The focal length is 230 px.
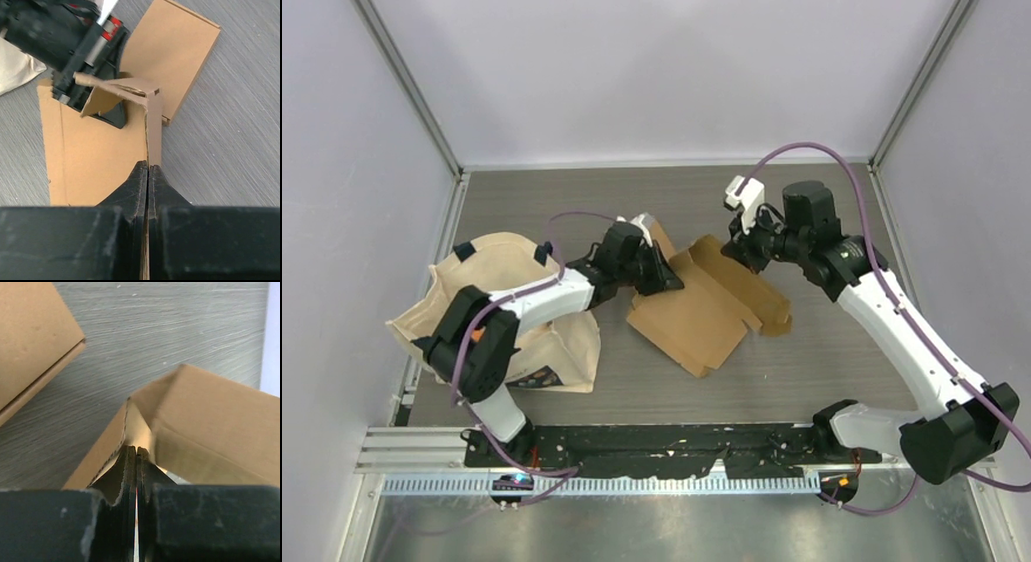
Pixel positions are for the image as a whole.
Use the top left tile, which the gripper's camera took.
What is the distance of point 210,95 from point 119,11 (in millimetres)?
238

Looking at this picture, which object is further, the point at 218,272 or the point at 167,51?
the point at 167,51

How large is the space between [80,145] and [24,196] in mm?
157

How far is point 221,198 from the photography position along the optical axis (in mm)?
384

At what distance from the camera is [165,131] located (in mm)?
403

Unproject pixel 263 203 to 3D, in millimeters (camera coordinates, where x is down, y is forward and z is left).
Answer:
(108, 382, -212)

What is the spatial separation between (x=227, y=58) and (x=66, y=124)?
316 mm

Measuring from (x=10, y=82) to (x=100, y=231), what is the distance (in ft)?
1.41

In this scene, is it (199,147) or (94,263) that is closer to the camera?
(94,263)

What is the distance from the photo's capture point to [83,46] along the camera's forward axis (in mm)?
210

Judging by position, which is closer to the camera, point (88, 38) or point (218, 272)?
point (218, 272)

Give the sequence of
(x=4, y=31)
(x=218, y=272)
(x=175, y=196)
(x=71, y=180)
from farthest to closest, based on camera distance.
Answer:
(x=71, y=180), (x=4, y=31), (x=175, y=196), (x=218, y=272)

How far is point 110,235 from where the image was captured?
0.04 metres

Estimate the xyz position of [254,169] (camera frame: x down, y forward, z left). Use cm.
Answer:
(5.2, 39.2, -20.0)

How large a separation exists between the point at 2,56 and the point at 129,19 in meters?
0.23

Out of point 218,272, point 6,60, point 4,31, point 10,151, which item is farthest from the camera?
point 10,151

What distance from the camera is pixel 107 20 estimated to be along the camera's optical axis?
20.8cm

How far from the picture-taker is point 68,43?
0.703 feet

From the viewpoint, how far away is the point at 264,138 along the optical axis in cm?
40.0

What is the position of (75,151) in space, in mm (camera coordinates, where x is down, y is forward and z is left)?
(15, 317, 87)

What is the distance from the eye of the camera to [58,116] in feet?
1.01

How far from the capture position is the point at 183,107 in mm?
410

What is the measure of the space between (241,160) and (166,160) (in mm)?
132
